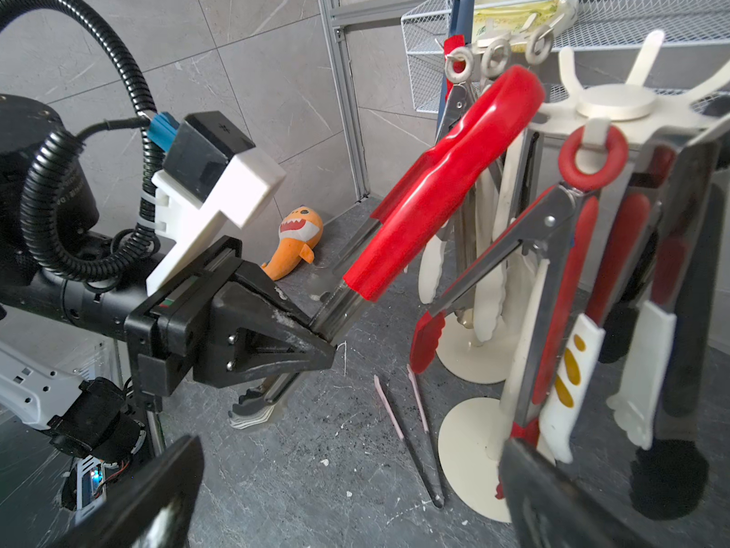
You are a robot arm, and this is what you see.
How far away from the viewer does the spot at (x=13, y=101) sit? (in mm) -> 164 mm
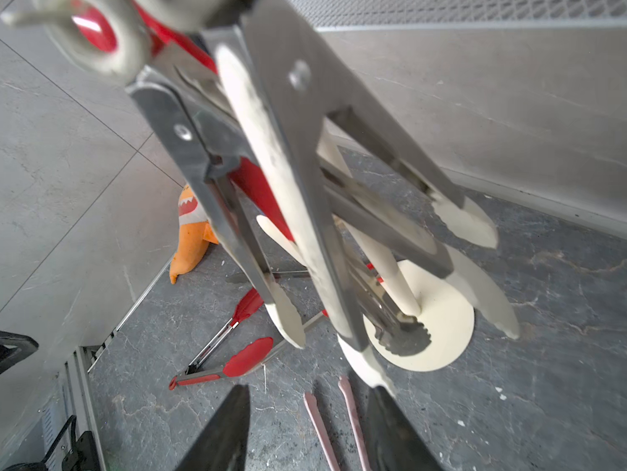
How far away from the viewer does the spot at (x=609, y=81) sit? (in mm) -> 240 mm
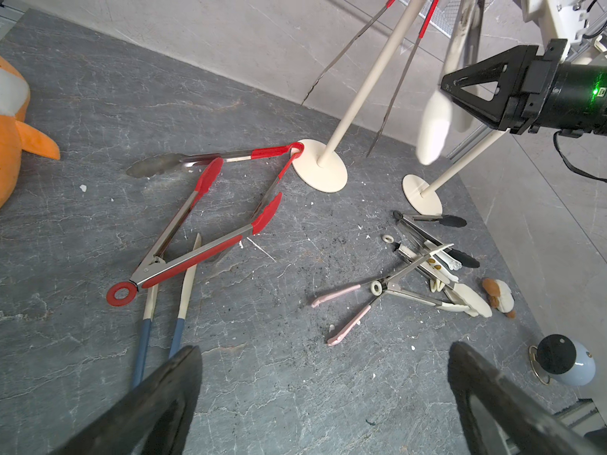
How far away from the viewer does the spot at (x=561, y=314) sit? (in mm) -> 618 mm
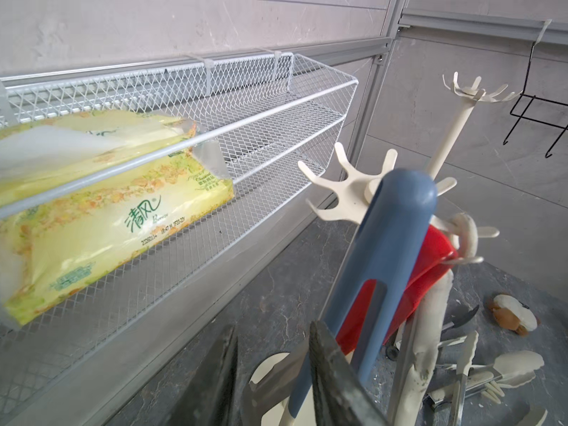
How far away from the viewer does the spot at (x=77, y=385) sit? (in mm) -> 311 mm
